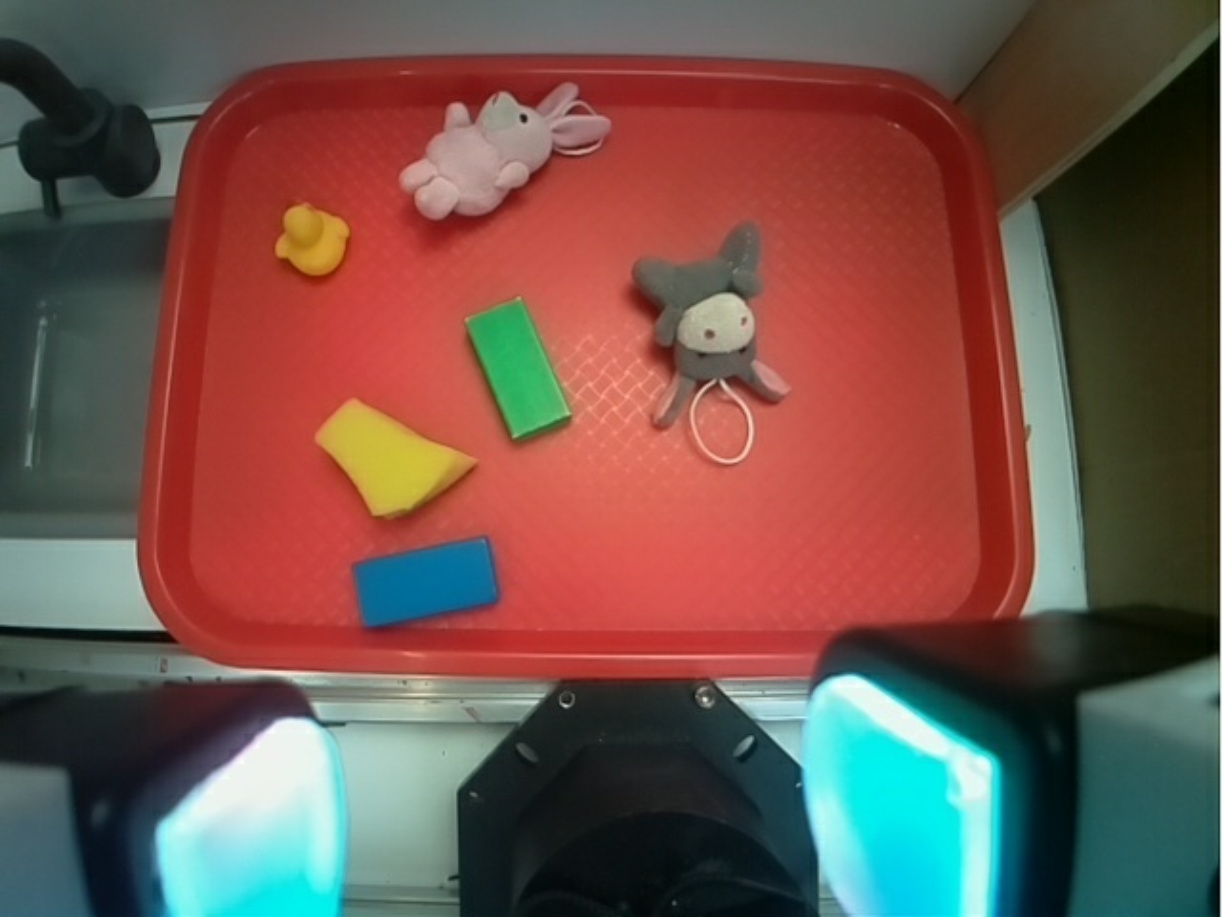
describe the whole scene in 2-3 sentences A red tray with rounded corners sits on a white surface, with a grey basin and a dark faucet to its left. Spread out on it are a pink plush bunny, a grey plush animal with a white loop, a small yellow duck, and green, yellow and blue blocks. Two gripper fingers with glowing cyan-white faces show at the bottom corners.
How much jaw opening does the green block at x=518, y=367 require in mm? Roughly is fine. 29 millimetres.
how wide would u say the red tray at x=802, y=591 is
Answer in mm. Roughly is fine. 402 millimetres.
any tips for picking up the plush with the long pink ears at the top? Grip it gently around the body, since it looks soft, and keep the loop by its ears from snagging.
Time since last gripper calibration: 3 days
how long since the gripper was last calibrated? It was last calibrated 3 days ago.
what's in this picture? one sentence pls A red tray holding two small plush animals, a yellow duck and three coloured blocks, seen from above with the gripper at the bottom edge.
